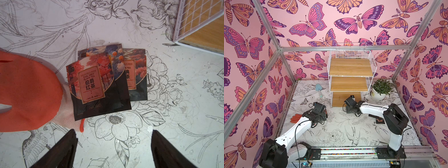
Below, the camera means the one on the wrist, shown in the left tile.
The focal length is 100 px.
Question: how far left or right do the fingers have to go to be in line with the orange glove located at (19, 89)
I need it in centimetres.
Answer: 15.3 centimetres to the left or so.

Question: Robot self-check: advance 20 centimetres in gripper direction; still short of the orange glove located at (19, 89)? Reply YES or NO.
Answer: NO

